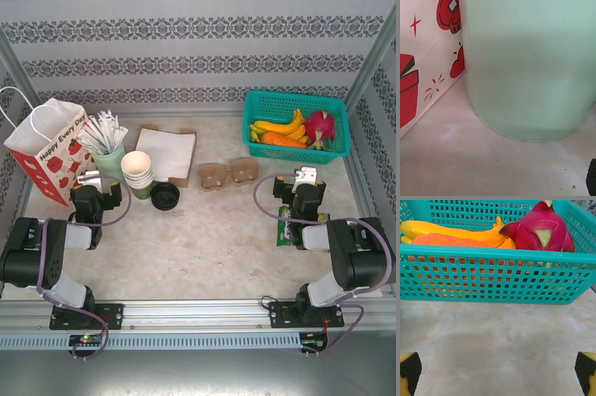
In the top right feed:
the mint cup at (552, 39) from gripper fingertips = 6 cm
